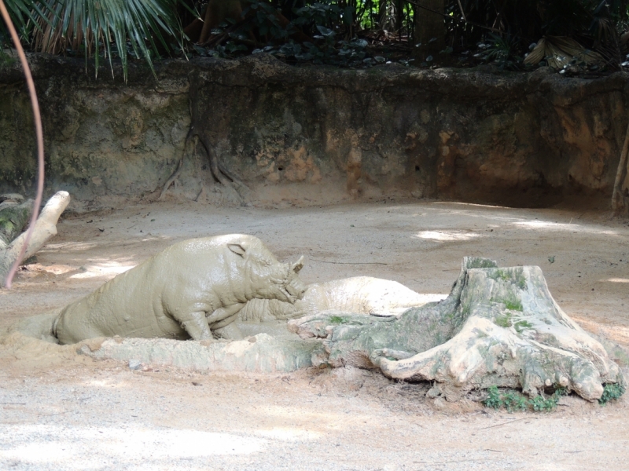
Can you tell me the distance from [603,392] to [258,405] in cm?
144

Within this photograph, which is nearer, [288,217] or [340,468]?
[340,468]

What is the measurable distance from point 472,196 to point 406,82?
2.29m

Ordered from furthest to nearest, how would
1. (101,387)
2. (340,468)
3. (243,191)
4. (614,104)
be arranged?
(243,191)
(614,104)
(101,387)
(340,468)

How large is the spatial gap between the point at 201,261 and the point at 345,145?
15.8 m

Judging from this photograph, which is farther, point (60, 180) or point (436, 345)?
point (60, 180)

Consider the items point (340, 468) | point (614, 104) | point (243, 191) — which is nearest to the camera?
point (340, 468)

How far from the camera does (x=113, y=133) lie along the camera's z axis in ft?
75.3

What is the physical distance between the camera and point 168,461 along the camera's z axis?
15.7 feet

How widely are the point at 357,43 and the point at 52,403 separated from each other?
63.6ft

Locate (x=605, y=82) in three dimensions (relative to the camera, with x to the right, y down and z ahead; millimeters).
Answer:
(3885, -2056, 19531)

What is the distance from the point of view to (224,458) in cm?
487

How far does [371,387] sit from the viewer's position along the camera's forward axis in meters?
6.48

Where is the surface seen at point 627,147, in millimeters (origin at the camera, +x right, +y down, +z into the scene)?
(3942, -1113, 18375)

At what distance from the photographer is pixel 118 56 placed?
75.4 feet

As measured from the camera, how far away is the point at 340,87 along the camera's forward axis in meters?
23.1

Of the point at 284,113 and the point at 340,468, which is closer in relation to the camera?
the point at 340,468

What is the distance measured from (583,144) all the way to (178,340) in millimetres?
14350

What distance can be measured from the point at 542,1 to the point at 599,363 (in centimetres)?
1803

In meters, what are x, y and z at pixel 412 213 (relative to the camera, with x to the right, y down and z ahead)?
(1.26, -0.28, 18.78)

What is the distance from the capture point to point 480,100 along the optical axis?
22.8 m

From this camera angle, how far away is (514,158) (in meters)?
23.2

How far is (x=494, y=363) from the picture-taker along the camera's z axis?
6.07m
